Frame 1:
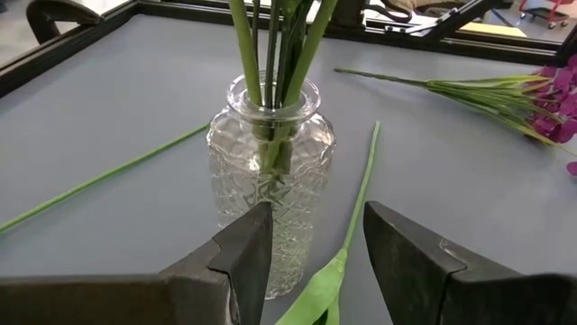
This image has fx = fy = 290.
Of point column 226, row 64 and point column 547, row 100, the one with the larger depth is point column 226, row 64.
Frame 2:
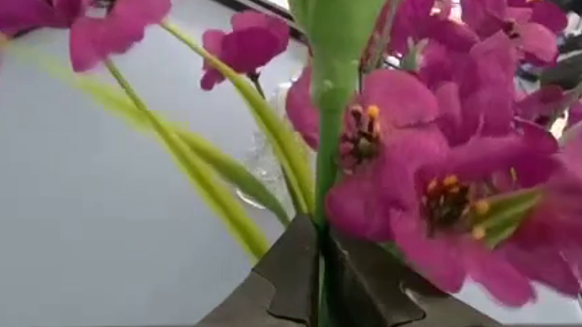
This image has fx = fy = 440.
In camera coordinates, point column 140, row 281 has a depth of 13 inches.
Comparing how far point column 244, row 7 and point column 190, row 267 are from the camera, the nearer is point column 190, row 267.
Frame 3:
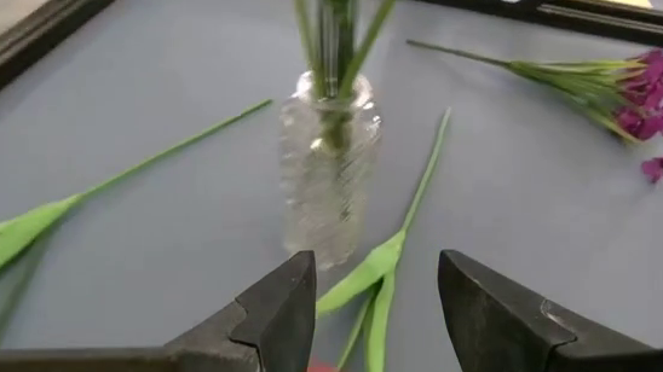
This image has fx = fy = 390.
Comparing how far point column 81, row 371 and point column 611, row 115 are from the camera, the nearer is point column 81, row 371.
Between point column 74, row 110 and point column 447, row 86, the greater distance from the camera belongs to point column 447, row 86.
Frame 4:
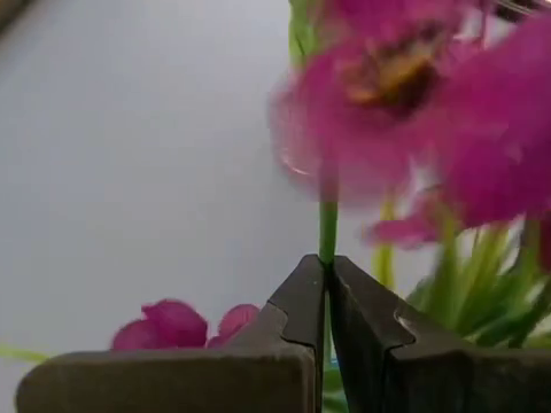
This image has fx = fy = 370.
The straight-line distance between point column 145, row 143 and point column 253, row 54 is 7 inches.
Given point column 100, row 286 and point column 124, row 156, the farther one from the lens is point column 124, row 156.
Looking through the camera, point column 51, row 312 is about 11 inches away.
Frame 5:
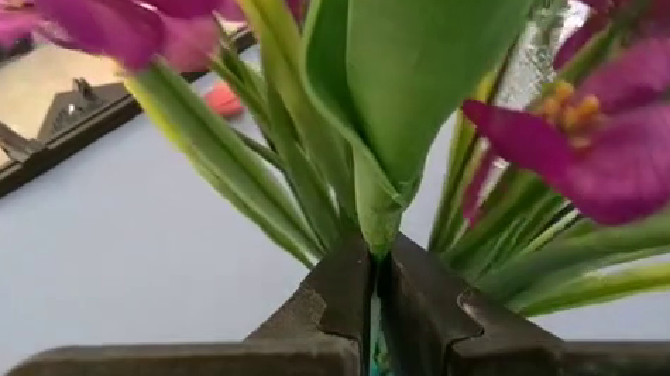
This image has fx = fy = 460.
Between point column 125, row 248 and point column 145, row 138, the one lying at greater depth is point column 145, row 138.
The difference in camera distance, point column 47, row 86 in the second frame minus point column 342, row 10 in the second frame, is 14 inches.
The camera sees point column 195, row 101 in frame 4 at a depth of 16 inches.
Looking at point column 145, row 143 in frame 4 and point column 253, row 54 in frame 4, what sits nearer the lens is point column 145, row 143 in frame 4.
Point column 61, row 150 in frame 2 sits 15 inches from the camera.
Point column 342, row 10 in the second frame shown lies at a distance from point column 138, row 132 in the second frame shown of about 15 inches.
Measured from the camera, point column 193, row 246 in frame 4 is 13 inches away.
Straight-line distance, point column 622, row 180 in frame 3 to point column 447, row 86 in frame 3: 8 inches.
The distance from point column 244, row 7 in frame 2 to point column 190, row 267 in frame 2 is 22 inches.
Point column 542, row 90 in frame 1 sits 13 inches from the camera.
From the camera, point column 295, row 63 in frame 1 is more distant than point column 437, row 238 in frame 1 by 1 inch.
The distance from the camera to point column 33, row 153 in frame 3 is 13 inches.
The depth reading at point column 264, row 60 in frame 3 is 17 inches.
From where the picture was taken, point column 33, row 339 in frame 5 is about 12 inches away.
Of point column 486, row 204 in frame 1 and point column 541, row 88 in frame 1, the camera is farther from point column 541, row 88 in frame 1.
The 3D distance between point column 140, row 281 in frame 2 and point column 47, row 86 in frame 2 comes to 10 inches.
